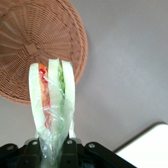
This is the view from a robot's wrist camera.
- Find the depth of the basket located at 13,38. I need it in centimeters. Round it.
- 35 centimeters.
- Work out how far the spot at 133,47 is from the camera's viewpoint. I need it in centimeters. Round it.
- 37 centimeters.
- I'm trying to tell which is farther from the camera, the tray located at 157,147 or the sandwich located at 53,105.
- The tray.
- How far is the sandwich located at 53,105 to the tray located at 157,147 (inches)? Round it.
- 18 inches.
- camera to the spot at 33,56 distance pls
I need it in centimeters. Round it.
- 37 centimeters.
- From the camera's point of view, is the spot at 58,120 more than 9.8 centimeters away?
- Yep.
